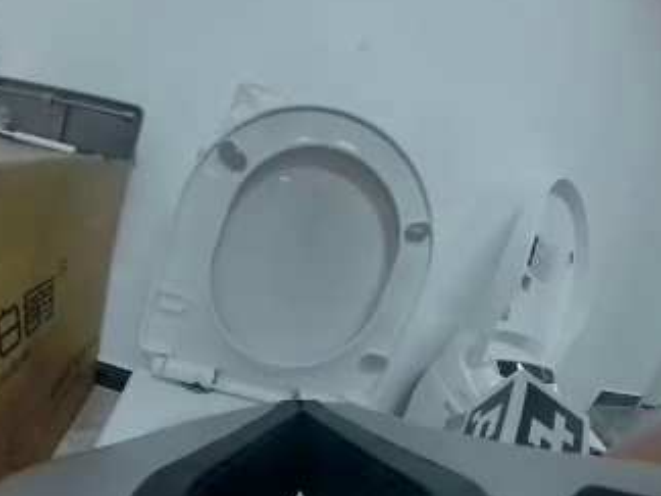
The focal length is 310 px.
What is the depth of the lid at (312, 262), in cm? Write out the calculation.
Real size ≈ 34.5 cm
Edge pixels: (176, 221), (416, 294)
Size in pixels = √((416 - 176)² + (294 - 221)²) = 251 px
Distance from the camera = focal length × real size / size in pixels = 310 × 34.5 / 251 = 42.6 cm
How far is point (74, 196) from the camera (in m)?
0.421
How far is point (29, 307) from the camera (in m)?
0.367
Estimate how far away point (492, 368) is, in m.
0.621
